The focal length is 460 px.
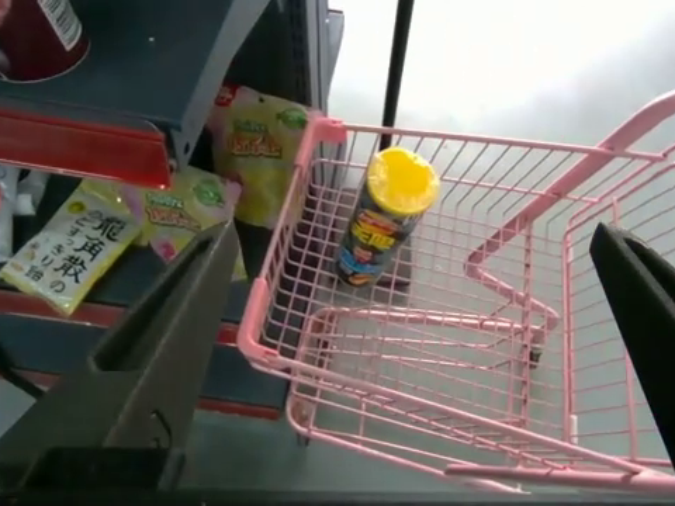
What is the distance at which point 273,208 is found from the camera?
2.336 feet

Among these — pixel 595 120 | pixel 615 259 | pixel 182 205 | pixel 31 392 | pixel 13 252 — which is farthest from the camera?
pixel 595 120

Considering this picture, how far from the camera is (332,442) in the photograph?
95.9 cm

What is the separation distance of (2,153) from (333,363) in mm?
894

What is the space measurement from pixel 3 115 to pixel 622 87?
6.714 ft

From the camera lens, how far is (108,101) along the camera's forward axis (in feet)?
0.988

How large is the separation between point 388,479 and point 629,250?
1.101m

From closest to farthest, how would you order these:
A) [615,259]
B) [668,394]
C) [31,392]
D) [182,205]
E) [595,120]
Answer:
[668,394]
[615,259]
[182,205]
[31,392]
[595,120]

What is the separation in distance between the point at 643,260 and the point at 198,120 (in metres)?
0.292

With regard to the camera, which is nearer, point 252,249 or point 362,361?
point 252,249

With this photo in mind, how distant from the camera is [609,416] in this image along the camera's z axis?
112.1 centimetres

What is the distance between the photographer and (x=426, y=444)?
107.8 centimetres

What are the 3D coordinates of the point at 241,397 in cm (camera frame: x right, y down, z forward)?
(-20.5, 31.0, 101.0)

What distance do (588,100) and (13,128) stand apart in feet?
6.226

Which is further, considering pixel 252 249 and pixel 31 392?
pixel 31 392

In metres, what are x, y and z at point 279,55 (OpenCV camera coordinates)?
(-0.074, -0.252, 0.597)

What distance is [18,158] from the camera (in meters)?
0.326

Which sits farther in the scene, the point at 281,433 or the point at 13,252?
the point at 281,433

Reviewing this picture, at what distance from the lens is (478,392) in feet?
3.742

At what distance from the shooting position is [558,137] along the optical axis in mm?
1623

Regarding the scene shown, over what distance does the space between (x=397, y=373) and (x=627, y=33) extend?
5.942ft

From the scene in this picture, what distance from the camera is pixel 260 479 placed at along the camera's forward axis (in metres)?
1.053

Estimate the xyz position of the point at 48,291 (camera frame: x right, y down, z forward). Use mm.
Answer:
(-393, 53, 664)
